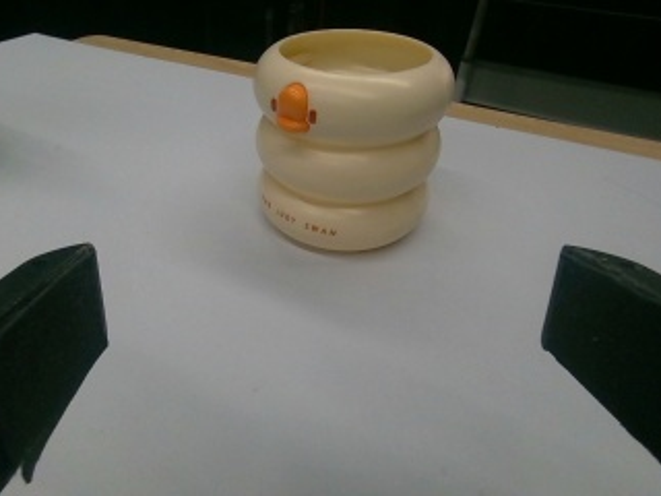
The camera is separated from the point at [325, 40] by 26 centimeters.
Out of the point at [418, 220] and the point at [484, 350], closest to the camera is the point at [484, 350].
A straight line from the point at [484, 350] to the point at [356, 257] would be 8 centimeters long.
The point at [292, 265] appears at a camera distance of 25 centimeters.
The point at [391, 69] sits 26 centimeters from the camera.
The direct distance between the point at [325, 40] and the point at [412, 296] works out to 15 centimeters.
The straight-line distance between the point at [292, 265] and the point at [418, 220] is 8 centimeters.
The point at [356, 257] appears at a camera distance of 26 centimeters.
